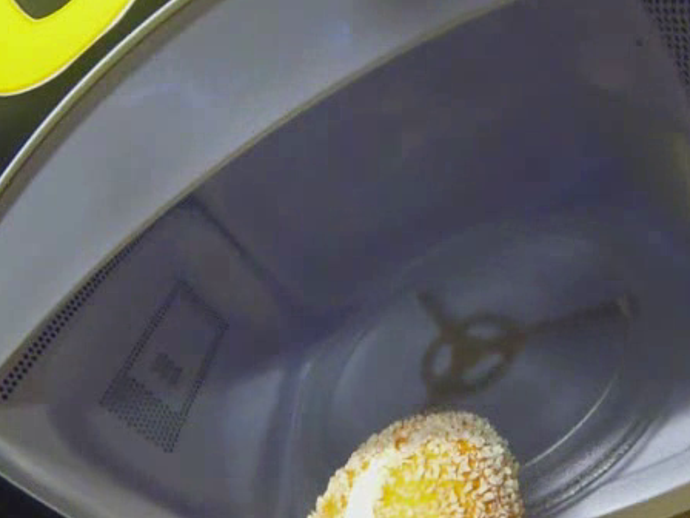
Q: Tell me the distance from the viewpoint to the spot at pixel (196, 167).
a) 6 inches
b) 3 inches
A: b
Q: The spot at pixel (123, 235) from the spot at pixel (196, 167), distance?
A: 1 inch
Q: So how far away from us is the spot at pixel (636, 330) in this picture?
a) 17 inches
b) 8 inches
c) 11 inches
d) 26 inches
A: b
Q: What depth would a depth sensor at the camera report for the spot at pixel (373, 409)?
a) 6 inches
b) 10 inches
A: b
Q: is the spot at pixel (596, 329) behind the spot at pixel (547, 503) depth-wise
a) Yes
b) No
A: a
